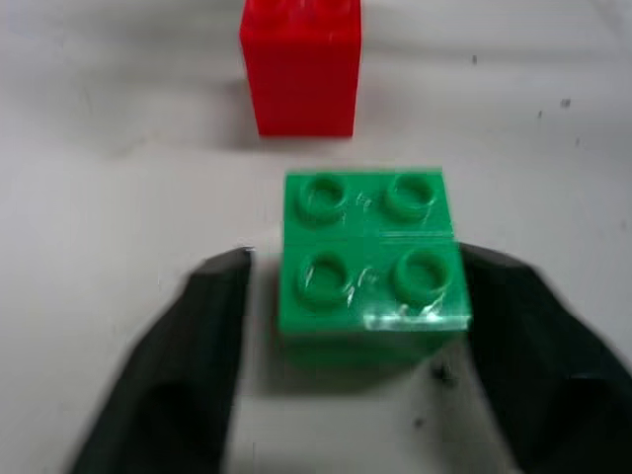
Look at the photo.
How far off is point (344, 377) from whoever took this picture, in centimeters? 9.2
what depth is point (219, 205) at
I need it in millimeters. 118
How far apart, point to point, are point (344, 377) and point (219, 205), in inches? 2.4
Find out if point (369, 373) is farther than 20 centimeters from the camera No.
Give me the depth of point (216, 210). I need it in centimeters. 11.8
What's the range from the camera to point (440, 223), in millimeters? 81
